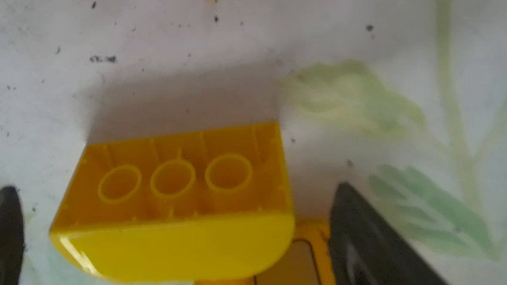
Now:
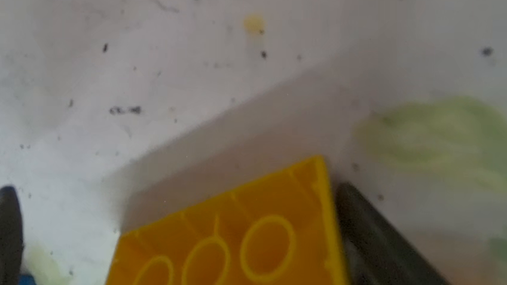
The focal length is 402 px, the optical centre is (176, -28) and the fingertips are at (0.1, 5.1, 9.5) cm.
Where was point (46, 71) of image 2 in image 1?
[41, 21]
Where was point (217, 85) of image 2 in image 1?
[179, 42]
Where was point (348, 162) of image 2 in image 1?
[273, 109]
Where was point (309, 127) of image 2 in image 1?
[245, 80]
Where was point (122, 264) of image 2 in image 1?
[89, 166]
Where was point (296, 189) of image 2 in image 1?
[256, 140]
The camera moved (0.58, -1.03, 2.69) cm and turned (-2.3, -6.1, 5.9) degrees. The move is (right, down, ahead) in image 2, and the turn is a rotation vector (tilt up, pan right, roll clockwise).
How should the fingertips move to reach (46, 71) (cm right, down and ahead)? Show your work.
In image 1: (41, 21)
Lens distortion: small
With the camera's turn undone = (41, 21) rotated by (2.3, 6.1, -5.9) degrees = (92, 15)
Parallax in y = 15 - 71 = -56 px
Pixels from centre = 15 - (-28) = 43 px
Depth = (focal length * move down - pixels from centre * move ahead) / parallax = (402 * (-1.03) - 43 * 2.69) / (-56) = (-414.06 - 115.67) / (-56) = -529.73 / (-56) = 9.5 cm
Right of the camera = (x - centre x) * depth / focal length = (46 - 176) * 9.5 / 402 = -3.1 cm
Down from the camera = (y - centre y) * depth / focal length = (71 - (-28)) * 9.5 / 402 = 2.3 cm
Offset = (right, down, depth) - fingertips = (-3.1, 2.3, 9.5) - (0.1, 5.1, 9.5) = (-3.2, -2.8, 0.0) cm
Would closing now pinch that exact spot? no
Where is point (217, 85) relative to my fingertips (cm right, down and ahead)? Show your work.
In image 1: (179, 42)
Lens distortion: small
With the camera's turn undone = (179, 42) rotated by (2.3, 6.1, -5.9) degrees = (228, 23)
Parallax in y = 23 - 85 = -62 px
Pixels from centre = 23 - (-28) = 51 px
Depth = (focal length * move down - pixels from centre * move ahead) / parallax = (402 * (-1.03) - 51 * 2.69) / (-62) = (-414.06 - 137.19) / (-62) = -551.25 / (-62) = 8.9 cm
Right of the camera: about 0.9 cm
Down from the camera: about 2.3 cm
Offset = (right, down, depth) - fingertips = (0.9, 2.3, 8.9) - (0.1, 5.1, 9.5) = (0.8, -2.8, -0.6) cm
Would closing now pinch that exact spot? no
